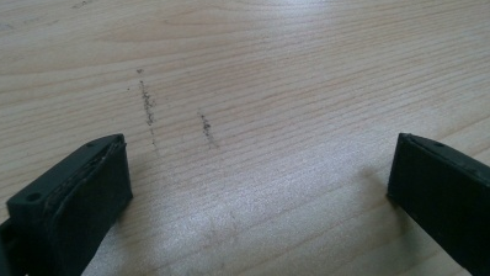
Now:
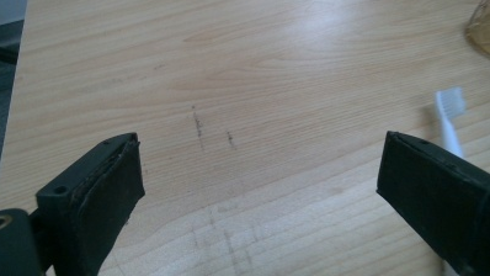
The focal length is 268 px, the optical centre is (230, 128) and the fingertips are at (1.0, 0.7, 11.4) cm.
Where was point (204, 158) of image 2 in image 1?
[160, 165]
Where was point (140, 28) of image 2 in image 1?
out of view
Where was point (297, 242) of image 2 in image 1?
out of view
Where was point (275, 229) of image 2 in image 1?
out of view
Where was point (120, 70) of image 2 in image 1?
[11, 10]
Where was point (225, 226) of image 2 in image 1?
out of view
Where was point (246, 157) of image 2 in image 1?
[238, 161]
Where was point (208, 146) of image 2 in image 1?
[166, 141]
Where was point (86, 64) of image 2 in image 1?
out of view
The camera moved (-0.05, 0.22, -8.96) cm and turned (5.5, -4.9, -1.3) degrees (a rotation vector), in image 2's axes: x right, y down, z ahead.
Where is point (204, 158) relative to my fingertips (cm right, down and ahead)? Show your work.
Match in image 1: (160, 165)
Lens distortion: small
Without the rotation = (160, 165) rotated by (-5.5, 4.9, 1.3) degrees = (182, 189)
Disparity in y = 189 − 158 = 31 px
Pixels from centre = 189 − 128 = 61 px
Depth = (focal length × move down − pixels from centre × move ahead) / disparity = (268 × 0.22 − 61 × (-8.96)) / 31 = (58.96 − (-546.56)) / 31 = 605.52 / 31 = 19.5 cm
Right of the camera = (x − centre x) × depth / focal length = (204 − 230) × 19.5 / 268 = -1.9 cm
Down from the camera = (y − centre y) × depth / focal length = (158 − 128) × 19.5 / 268 = 2.2 cm
From the fingertips = (right, down, depth) − fingertips = (-1.9, 2.2, 19.5) − (1.0, 0.7, 11.4) = (-2.9, 1.5, 8.1) cm
Between the fingers? no
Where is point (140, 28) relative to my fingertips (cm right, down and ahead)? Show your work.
Match in image 1: out of view, so can't triangulate
Depth by eye ≈ 27.4 cm
Right of the camera = (x − centre x) × depth / focal length = (140 − 230) × 27.4 / 268 = -9.2 cm
Down from the camera = (y − centre y) × depth / focal length = (28 − 128) × 27.4 / 268 = -10.2 cm
From the fingertips = (right, down, depth) − fingertips = (-9.2, -10.2, 27.4) − (1.0, 0.7, 11.4) = (-10.2, -10.9, 16.0) cm
Between the fingers? no
